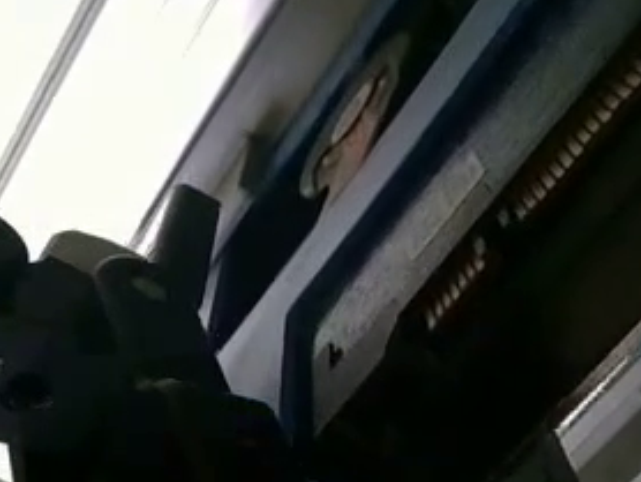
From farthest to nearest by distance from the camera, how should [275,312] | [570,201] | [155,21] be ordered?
[155,21] → [275,312] → [570,201]

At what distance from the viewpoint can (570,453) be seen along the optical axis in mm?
266

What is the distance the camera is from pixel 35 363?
0.325 feet

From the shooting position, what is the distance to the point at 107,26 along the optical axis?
0.23 metres

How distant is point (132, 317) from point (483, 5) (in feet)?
0.21

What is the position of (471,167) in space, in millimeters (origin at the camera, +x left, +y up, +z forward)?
(-17, 8, 105)

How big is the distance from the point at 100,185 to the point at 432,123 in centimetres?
14.2

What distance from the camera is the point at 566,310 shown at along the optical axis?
0.09 meters

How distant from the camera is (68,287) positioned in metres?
0.11

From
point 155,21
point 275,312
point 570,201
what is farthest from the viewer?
point 155,21

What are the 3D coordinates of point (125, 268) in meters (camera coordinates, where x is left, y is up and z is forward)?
(0.025, -0.004, 0.117)

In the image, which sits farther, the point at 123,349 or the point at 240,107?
the point at 240,107

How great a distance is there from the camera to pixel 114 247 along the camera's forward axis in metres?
0.12

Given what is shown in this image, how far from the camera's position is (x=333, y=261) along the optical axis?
127 mm

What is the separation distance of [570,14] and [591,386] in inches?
1.59

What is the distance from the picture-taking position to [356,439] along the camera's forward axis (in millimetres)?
98

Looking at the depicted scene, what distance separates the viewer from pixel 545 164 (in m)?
0.09

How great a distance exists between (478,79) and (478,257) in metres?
0.03

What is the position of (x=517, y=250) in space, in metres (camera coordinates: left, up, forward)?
(-0.020, -0.001, 0.092)

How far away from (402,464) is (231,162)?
0.15 metres

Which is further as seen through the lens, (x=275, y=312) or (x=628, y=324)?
(x=275, y=312)
